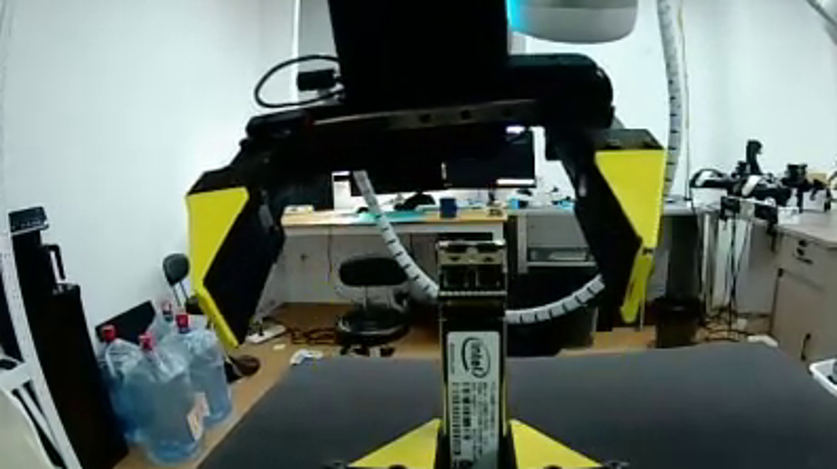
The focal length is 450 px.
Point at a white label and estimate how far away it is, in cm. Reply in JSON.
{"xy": [474, 351], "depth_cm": 11.7}
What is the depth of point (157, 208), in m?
1.959
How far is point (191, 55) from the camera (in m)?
2.094
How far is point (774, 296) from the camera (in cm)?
175.6
